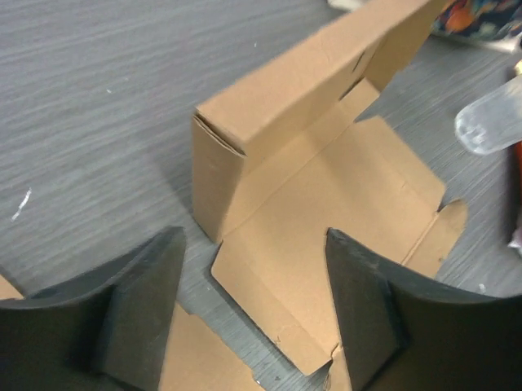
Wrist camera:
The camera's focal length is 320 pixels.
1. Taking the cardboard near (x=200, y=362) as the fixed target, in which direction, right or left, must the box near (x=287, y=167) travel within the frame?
left
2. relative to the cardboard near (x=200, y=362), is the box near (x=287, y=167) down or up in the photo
up
